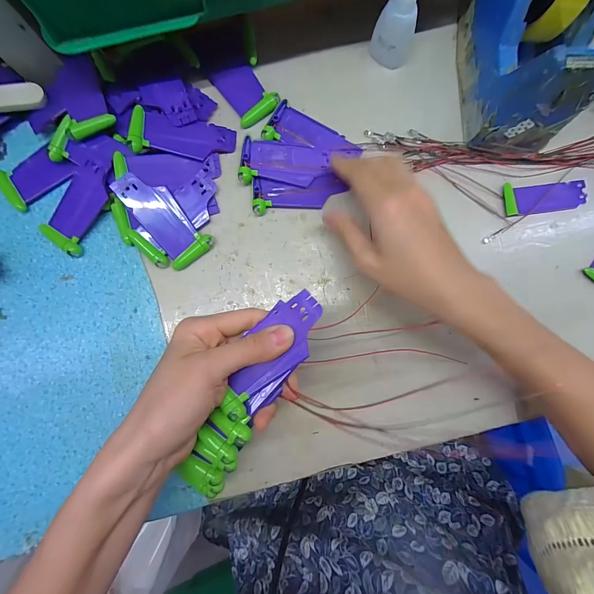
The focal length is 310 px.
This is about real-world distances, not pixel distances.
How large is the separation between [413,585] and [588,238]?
12.78 inches

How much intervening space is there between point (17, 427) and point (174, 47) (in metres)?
0.371

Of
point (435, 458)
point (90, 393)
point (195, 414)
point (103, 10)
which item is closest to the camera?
point (195, 414)

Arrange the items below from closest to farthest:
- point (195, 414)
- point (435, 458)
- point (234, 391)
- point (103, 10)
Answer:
point (195, 414) < point (234, 391) < point (103, 10) < point (435, 458)

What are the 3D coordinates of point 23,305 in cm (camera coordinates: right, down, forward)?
(-24.8, 0.7, 27.8)

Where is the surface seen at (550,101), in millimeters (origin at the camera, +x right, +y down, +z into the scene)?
(193, -149, 234)

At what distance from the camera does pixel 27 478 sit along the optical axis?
26.8 cm

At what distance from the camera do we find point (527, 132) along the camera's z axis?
0.268 meters

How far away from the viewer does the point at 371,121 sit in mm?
296

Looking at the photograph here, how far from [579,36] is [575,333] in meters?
0.246

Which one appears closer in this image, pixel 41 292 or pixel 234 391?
pixel 234 391

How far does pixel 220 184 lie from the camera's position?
0.291 m

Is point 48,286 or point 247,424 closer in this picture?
point 247,424

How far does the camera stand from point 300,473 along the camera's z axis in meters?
0.276

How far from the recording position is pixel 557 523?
211 mm

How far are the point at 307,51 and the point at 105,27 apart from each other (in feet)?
0.568

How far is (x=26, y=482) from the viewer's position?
26.8 centimetres

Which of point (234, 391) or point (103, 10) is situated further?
point (103, 10)

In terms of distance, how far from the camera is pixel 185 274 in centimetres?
28.5

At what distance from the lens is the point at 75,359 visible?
10.90 inches

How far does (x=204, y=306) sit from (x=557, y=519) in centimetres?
31.1

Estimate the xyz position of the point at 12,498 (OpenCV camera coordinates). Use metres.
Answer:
(-0.246, 0.174, 0.265)

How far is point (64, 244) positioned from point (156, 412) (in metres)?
0.202
